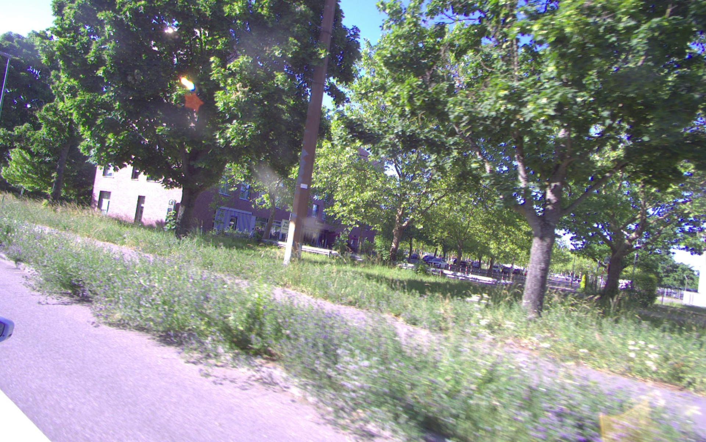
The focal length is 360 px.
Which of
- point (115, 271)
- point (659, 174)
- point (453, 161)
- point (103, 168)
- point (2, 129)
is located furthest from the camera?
point (2, 129)

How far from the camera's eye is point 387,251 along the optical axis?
22220 mm

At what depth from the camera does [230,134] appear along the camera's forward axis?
30.3 feet

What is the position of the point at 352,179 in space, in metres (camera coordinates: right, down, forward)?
(-0.10, -2.84, 21.03)

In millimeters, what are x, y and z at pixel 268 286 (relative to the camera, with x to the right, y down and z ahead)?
(-2139, 1324, 9064)

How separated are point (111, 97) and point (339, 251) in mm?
16244

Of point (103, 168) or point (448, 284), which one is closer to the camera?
point (103, 168)

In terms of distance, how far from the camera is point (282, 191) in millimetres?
33000

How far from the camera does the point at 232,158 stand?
34.8 feet

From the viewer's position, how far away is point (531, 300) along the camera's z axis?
24.1 ft

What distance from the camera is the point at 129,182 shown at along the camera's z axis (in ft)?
133

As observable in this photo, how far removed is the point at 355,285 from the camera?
8.25m

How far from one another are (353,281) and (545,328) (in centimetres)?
410

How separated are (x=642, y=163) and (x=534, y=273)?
311 centimetres

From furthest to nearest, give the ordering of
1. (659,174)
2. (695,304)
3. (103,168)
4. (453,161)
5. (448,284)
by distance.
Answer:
(695,304) → (448,284) → (103,168) → (453,161) → (659,174)

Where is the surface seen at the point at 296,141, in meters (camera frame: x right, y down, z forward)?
(-2.25, -3.31, 13.97)

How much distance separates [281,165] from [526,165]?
29.6 feet

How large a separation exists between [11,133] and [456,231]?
101 feet

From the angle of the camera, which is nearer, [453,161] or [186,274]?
[186,274]

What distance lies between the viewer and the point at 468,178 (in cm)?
1092

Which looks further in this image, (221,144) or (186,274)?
(221,144)

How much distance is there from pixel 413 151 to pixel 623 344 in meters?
5.28

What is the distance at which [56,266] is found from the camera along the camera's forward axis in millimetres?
5326
